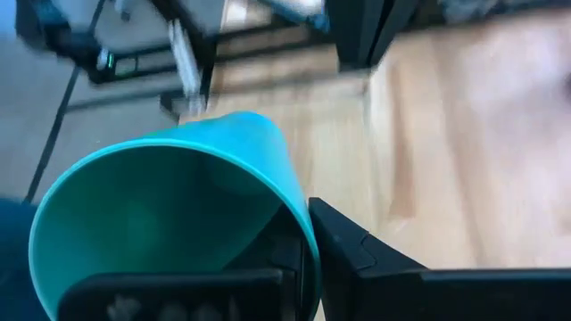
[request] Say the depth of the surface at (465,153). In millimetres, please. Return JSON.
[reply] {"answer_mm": 362}
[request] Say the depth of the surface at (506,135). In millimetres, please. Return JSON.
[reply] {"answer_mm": 356}
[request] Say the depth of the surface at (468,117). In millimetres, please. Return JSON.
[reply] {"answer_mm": 378}
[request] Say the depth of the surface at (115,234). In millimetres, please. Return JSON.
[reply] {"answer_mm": 114}
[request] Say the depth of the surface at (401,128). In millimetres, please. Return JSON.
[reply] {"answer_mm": 398}
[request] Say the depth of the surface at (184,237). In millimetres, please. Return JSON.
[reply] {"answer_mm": 142}
